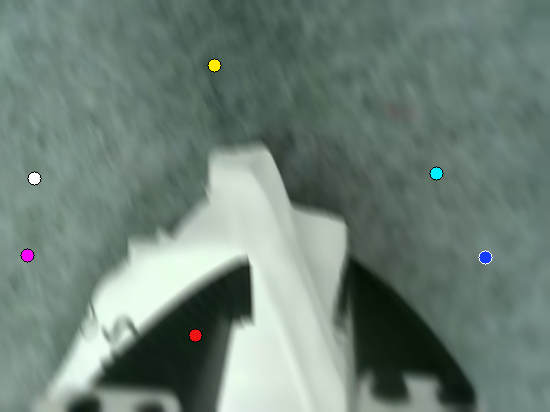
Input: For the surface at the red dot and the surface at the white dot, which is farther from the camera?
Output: The surface at the white dot
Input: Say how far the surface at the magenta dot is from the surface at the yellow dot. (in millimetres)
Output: 137 millimetres
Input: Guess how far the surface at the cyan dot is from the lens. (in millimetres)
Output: 176 millimetres
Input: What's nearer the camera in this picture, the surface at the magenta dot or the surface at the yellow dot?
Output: The surface at the yellow dot
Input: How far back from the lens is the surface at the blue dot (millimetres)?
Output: 183 millimetres
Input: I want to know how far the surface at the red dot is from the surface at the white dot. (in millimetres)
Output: 144 millimetres
